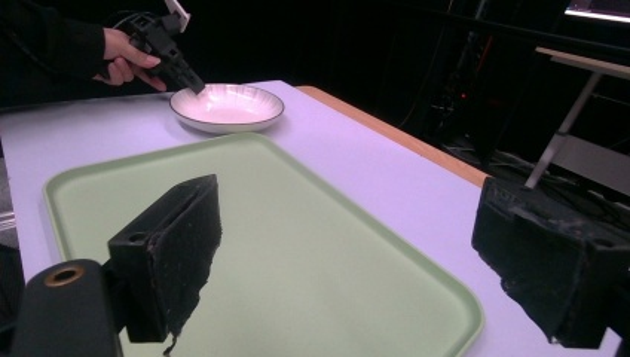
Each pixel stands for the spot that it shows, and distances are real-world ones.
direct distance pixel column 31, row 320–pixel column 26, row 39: 52.0 cm
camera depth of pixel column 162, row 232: 6.6 cm
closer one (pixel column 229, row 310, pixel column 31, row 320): pixel column 31, row 320
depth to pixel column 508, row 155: 216.5 cm
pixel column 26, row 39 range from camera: 40.7 cm
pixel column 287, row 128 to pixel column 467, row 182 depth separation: 7.7 cm
